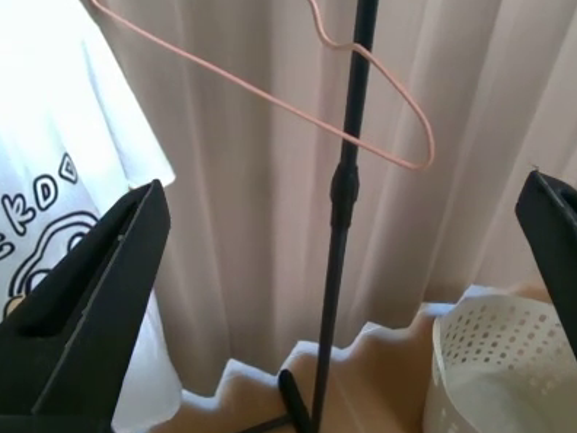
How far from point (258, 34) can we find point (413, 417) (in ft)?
3.449

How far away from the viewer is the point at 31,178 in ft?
1.689

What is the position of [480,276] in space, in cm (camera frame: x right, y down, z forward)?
(57.3, 17.8, 138.6)

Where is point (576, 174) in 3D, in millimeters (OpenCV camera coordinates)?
(741, -108, 1178)

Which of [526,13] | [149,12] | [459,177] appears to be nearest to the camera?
[149,12]

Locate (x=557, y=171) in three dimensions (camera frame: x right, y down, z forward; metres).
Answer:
(0.672, -0.112, 1.146)

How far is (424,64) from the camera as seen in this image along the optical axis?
81.4 cm

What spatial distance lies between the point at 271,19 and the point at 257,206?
0.361 metres

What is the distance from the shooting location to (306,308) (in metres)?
1.242

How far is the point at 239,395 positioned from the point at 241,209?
0.642m

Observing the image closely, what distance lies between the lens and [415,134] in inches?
36.37

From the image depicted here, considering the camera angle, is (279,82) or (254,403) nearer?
(279,82)

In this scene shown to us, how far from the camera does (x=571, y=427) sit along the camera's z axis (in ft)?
3.555

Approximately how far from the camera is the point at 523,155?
1067 mm

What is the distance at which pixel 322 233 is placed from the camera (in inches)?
41.63

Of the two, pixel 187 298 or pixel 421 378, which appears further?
pixel 421 378

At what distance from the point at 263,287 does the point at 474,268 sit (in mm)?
654

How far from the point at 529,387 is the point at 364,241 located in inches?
23.32

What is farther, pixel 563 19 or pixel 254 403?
pixel 254 403

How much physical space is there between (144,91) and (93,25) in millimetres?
113

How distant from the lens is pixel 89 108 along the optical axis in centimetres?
59.6

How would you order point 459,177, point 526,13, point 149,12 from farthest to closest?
1. point 459,177
2. point 526,13
3. point 149,12

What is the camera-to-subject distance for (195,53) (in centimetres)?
66.8
